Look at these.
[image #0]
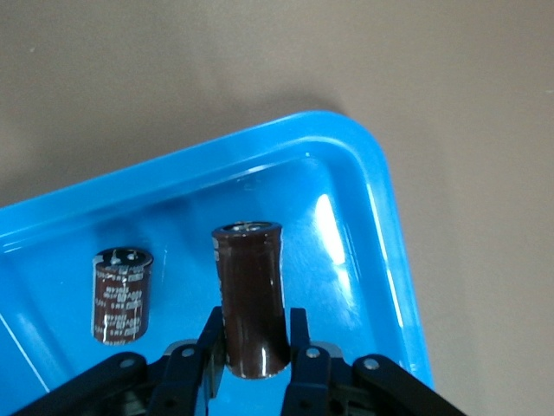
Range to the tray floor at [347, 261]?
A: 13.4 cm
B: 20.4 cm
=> B
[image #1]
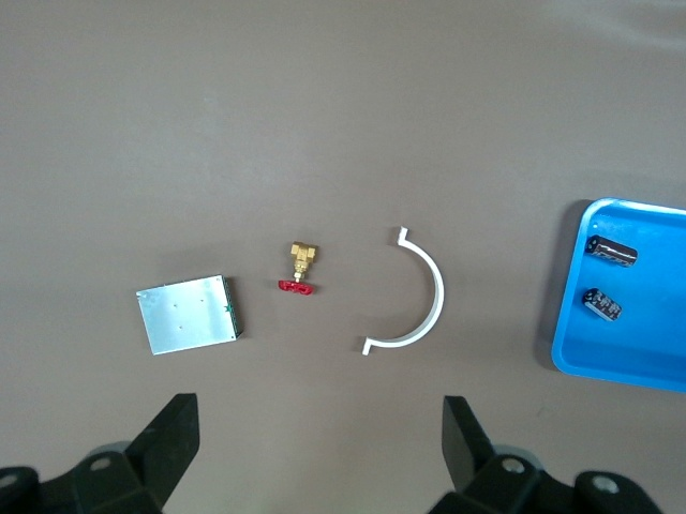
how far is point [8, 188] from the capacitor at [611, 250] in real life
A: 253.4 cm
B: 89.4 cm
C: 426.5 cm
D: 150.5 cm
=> B
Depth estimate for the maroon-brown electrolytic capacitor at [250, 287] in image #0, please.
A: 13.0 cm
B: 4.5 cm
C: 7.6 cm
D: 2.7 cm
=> A
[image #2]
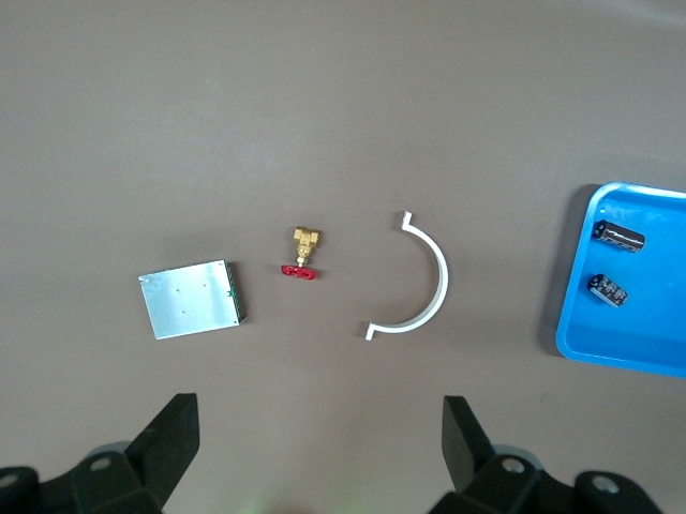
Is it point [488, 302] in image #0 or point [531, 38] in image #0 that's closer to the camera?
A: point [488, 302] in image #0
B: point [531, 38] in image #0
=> B
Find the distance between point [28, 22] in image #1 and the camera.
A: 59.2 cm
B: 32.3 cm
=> A
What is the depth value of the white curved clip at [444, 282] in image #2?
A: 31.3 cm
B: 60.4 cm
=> B
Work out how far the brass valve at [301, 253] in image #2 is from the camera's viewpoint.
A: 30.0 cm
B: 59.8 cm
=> B
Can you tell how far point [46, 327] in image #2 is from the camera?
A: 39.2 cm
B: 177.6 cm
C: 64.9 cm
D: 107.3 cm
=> C
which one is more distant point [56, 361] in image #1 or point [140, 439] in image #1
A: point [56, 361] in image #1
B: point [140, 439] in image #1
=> A
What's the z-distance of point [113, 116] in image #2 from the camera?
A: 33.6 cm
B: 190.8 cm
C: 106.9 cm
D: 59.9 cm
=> D
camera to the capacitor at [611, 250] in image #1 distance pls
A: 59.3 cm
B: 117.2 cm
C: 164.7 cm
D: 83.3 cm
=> A
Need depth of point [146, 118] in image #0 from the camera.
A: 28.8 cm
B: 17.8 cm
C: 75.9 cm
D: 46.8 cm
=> B
